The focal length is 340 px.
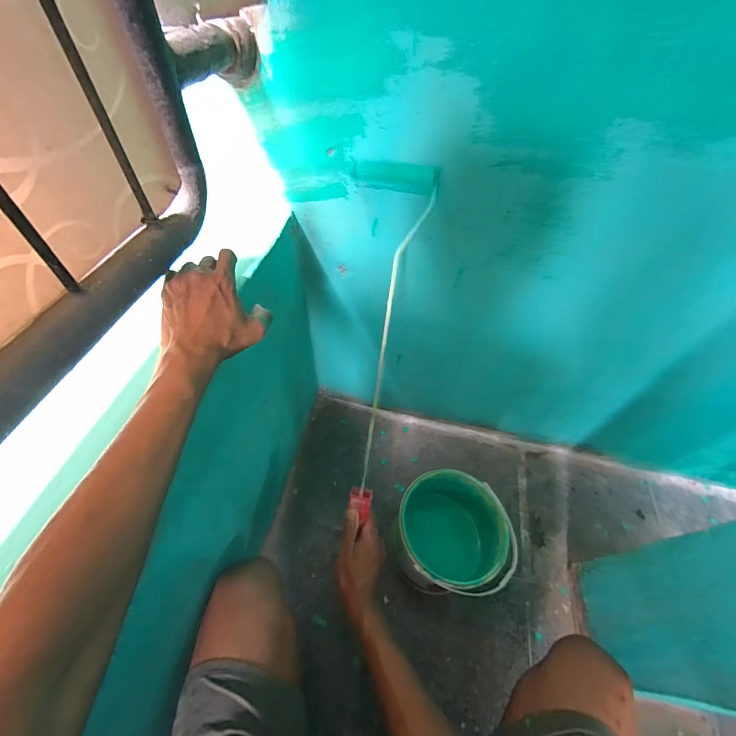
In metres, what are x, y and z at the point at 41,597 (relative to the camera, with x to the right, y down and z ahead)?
(-0.169, 0.119, 0.176)

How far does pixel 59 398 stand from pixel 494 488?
80.5 cm

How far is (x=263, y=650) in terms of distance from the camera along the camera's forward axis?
0.422 m

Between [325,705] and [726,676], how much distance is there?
1.822 feet

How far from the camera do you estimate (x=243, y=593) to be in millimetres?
452

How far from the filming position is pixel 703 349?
57.5cm

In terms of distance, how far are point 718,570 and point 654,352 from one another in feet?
1.093

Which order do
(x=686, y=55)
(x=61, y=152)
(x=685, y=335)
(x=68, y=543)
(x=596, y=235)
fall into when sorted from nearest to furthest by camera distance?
(x=68, y=543)
(x=61, y=152)
(x=686, y=55)
(x=596, y=235)
(x=685, y=335)

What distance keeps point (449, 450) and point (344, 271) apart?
1.713ft

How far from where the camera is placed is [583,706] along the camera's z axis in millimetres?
410

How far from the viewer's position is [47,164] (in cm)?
24.0

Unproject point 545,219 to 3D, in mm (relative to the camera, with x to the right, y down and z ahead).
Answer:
(238, -199, 456)

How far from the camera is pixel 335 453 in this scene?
2.769ft

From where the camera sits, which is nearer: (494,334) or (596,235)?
(596,235)

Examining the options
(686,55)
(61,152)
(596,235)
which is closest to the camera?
(61,152)

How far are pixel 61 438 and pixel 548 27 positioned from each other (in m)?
0.571

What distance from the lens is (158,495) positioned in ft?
0.807

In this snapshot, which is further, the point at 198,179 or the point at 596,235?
the point at 596,235

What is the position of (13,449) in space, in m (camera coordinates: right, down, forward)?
(-0.246, 0.057, 0.237)

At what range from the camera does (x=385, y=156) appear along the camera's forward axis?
44.3 centimetres

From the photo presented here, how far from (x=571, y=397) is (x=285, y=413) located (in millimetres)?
597

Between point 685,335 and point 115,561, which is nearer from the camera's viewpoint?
point 115,561

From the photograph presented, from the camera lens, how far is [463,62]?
1.189ft
